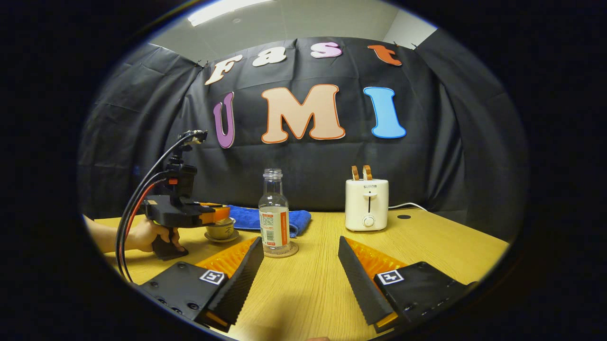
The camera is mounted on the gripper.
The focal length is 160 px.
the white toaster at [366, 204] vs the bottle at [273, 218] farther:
the white toaster
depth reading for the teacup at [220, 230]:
301 mm
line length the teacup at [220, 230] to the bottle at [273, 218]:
153 mm
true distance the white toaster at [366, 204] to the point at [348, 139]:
346 mm
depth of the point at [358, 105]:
590 mm
